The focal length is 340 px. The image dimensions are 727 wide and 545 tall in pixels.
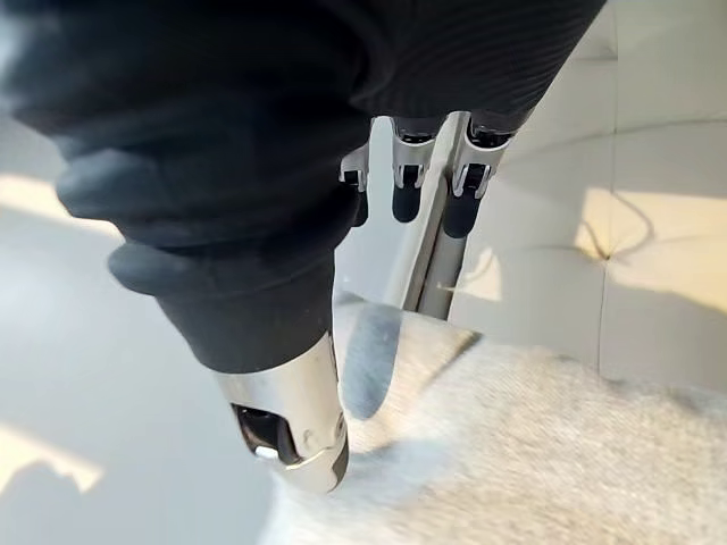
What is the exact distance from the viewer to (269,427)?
74mm

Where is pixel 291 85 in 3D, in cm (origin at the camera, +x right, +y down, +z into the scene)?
(-0.9, -2.7, 4.7)

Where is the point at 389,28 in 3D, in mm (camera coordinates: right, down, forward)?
(5, -37, 49)

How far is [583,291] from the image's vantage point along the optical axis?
380 mm

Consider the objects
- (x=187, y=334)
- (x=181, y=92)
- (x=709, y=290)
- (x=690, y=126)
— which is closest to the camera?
(x=181, y=92)

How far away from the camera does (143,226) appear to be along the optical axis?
2.09 inches

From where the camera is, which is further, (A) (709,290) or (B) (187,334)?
(A) (709,290)

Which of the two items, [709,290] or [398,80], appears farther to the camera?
[709,290]

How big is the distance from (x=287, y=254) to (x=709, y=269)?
0.445 metres

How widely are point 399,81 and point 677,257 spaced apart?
0.431m

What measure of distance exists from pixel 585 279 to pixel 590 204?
106 millimetres

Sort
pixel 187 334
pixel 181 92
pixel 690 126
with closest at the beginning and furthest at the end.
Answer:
pixel 181 92, pixel 187 334, pixel 690 126

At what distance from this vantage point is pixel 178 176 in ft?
0.160

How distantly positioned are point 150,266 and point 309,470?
0.060 meters

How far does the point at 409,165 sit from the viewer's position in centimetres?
15.8

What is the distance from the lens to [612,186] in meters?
0.419

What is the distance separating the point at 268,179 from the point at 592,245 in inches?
17.77

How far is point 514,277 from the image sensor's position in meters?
0.432

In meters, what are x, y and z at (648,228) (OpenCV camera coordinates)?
(0.323, -0.063, 0.376)

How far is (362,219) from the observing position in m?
0.162

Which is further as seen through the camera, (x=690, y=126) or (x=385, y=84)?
(x=690, y=126)

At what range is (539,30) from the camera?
0.188ft
